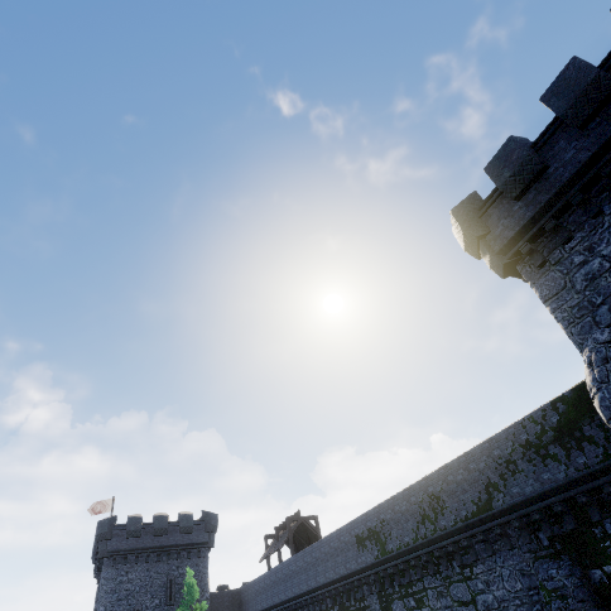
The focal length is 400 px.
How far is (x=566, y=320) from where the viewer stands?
41.9 ft

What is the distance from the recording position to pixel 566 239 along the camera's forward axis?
12.9 meters

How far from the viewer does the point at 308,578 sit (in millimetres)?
29499

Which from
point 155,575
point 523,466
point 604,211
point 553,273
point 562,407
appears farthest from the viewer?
point 155,575

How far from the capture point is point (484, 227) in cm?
1525

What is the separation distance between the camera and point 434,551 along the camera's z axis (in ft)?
64.3

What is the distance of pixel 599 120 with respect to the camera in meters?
12.2

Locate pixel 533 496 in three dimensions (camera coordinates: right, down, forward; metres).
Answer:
(8.39, 7.11, 15.62)

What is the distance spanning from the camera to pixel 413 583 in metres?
21.1

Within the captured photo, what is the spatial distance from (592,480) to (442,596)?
9.92 metres

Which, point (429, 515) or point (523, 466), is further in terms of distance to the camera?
point (429, 515)

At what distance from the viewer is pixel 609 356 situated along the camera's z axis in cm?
1127

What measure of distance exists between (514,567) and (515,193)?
47.0ft

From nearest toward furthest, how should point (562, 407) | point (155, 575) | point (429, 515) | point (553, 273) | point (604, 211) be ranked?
point (604, 211), point (553, 273), point (562, 407), point (429, 515), point (155, 575)

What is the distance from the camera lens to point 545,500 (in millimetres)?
15391

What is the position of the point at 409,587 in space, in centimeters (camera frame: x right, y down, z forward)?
(527, 1456, 2126)

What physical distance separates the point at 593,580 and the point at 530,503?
2.64 m

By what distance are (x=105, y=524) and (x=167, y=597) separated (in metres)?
8.92

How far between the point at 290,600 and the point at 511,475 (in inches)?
949

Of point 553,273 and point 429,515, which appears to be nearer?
point 553,273

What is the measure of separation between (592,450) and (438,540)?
8865 millimetres

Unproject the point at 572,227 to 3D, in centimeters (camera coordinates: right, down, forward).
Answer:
(812, -239, 1297)

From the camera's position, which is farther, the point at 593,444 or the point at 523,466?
the point at 523,466
